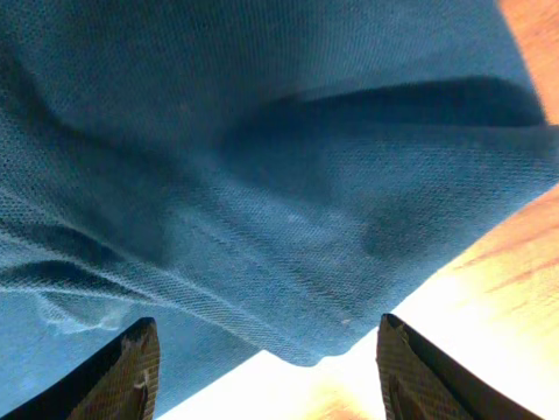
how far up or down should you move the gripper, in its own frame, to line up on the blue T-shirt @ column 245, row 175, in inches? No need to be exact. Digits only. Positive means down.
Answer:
-1
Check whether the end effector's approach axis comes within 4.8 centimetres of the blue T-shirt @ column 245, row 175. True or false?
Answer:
True
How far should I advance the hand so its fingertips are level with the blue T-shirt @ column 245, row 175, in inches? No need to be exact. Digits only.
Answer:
2
